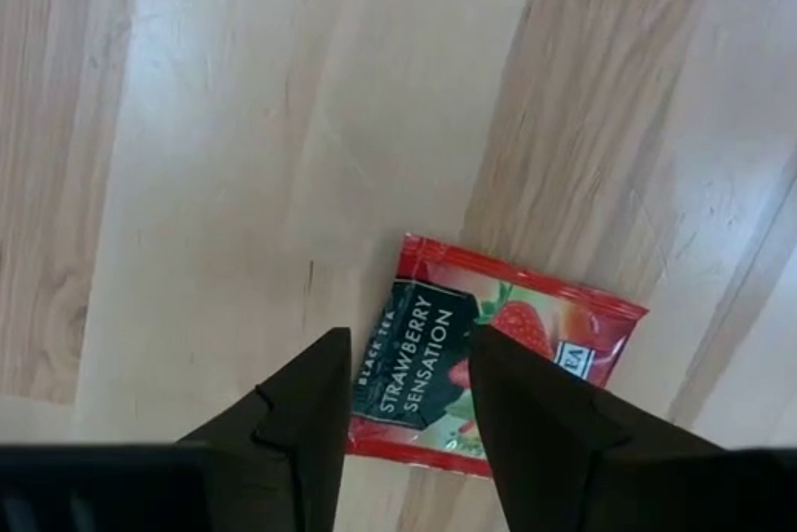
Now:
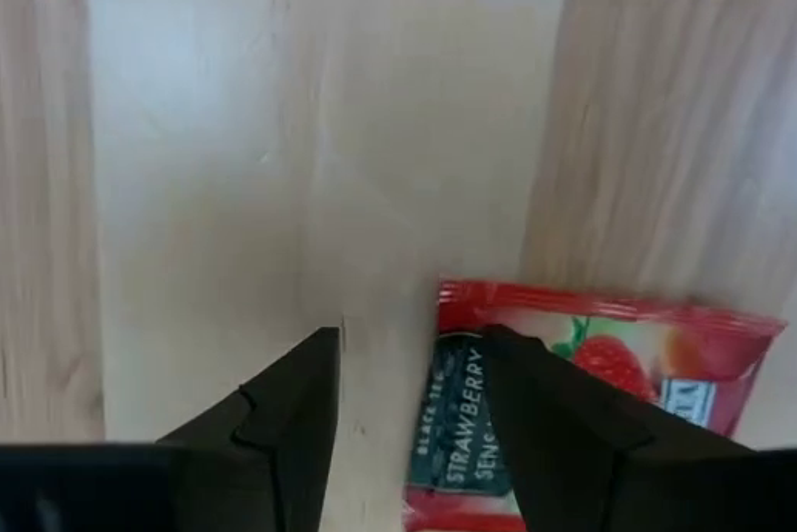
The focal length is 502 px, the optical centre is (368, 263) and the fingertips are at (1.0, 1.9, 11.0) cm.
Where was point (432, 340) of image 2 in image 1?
[388, 286]
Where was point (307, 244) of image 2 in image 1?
[293, 199]
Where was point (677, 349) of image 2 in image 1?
[572, 320]
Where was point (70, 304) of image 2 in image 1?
[74, 219]
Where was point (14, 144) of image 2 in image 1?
[51, 71]
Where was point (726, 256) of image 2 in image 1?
[614, 250]
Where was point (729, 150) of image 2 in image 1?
[623, 167]
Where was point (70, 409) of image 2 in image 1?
[54, 315]
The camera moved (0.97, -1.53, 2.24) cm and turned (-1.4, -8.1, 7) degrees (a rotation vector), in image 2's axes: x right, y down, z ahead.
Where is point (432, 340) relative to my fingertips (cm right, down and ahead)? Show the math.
In image 1: (388, 286)
Lens distortion: small
Corrected for the turn = (388, 286) rotated by (1.4, 8.1, -7) degrees = (462, 267)
Disparity in y = 267 - 340 = -73 px
Pixels from centre = 267 - 263 = 4 px
Depth = (focal length * move down - pixels from centre * move ahead) / disparity = (502 * (-1.53) - 4 * 2.24) / (-73) = (-768.06 - 8.96) / (-73) = -777.02 / (-73) = 10.6 cm
Right of the camera = (x - centre x) * depth / focal length = (432 - 368) * 10.6 / 502 = 1.4 cm
Down from the camera = (y - centre y) * depth / focal length = (340 - 263) * 10.6 / 502 = 1.6 cm
Offset = (right, down, depth) - fingertips = (1.4, 1.6, 10.6) - (1.0, 1.9, 11.0) = (0.4, -0.3, -0.4) cm
Between the fingers? yes
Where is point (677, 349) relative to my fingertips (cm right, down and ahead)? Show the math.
In image 1: (572, 320)
Lens distortion: small
Corrected for the turn = (572, 320) rotated by (1.4, 8.1, -7) degrees = (665, 280)
Disparity in y = 280 - 349 = -69 px
Pixels from centre = 280 - 263 = 17 px
Depth = (focal length * move down - pixels from centre * move ahead) / disparity = (502 * (-1.53) - 17 * 2.24) / (-69) = (-768.06 - 38.08) / (-69) = -806.14 / (-69) = 11.7 cm
Right of the camera = (x - centre x) * depth / focal length = (677 - 368) * 11.7 / 502 = 7.2 cm
Down from the camera = (y - centre y) * depth / focal length = (349 - 263) * 11.7 / 502 = 2.0 cm
Offset = (right, down, depth) - fingertips = (7.2, 2.0, 11.7) - (1.0, 1.9, 11.0) = (6.2, 0.1, 0.7) cm
Between the fingers? no
